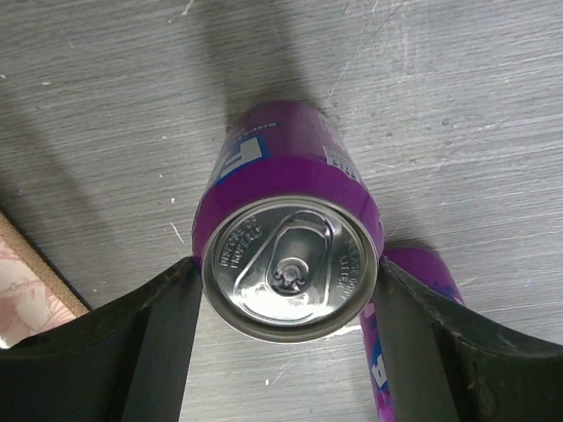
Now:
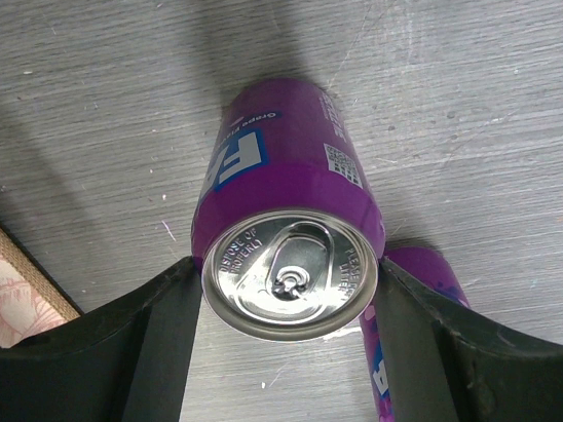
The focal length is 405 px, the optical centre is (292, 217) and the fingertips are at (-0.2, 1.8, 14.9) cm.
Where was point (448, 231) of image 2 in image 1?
[444, 232]
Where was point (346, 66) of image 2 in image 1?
[346, 76]
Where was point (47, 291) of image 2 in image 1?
[61, 290]
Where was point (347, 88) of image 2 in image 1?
[347, 97]
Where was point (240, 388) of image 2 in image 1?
[245, 385]
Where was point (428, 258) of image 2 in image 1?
[426, 258]
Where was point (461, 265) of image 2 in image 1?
[457, 265]
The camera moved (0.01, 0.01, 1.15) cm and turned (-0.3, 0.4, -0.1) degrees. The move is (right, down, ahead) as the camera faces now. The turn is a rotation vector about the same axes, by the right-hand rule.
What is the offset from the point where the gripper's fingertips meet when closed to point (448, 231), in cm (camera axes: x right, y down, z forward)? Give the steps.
In image 1: (444, 232)
Lens distortion: small
Without the rotation = (444, 232) rotated by (0.3, -0.4, 0.1) degrees = (441, 230)
Shift in x = 441 − 448 = -7 px, too small to triangulate
Depth ≈ 25.4 cm
Right of the camera = (x − centre x) × depth / focal length = (448 − 292) × 25.4 / 405 = 9.8 cm
Down from the camera = (y − centre y) × depth / focal length = (231 − 217) × 25.4 / 405 = 0.9 cm
Offset = (right, down, depth) − fingertips = (9.8, 0.9, 25.4) − (-0.2, 1.8, 14.9) = (10.0, -0.9, 10.5) cm
Between the fingers? no
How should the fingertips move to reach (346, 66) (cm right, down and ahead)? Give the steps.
In image 1: (346, 76)
Lens distortion: small
Without the rotation = (346, 76) rotated by (0.3, -0.4, 0.1) degrees = (343, 74)
Shift in y = 74 − 66 = 8 px, too small to triangulate
Depth ≈ 19.7 cm
Right of the camera = (x − centre x) × depth / focal length = (346 − 292) × 19.7 / 405 = 2.6 cm
Down from the camera = (y − centre y) × depth / focal length = (66 − 217) × 19.7 / 405 = -7.3 cm
Offset = (right, down, depth) − fingertips = (2.6, -7.3, 19.7) − (-0.2, 1.8, 14.9) = (2.8, -9.1, 4.8) cm
Between the fingers? no
